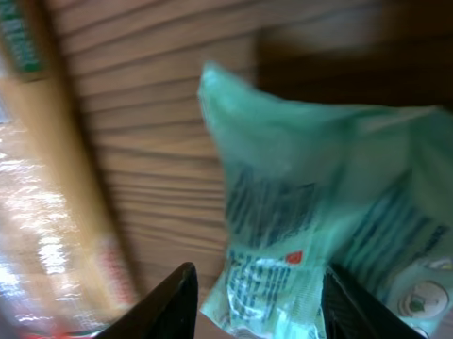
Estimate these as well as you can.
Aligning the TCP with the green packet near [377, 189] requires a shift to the right.
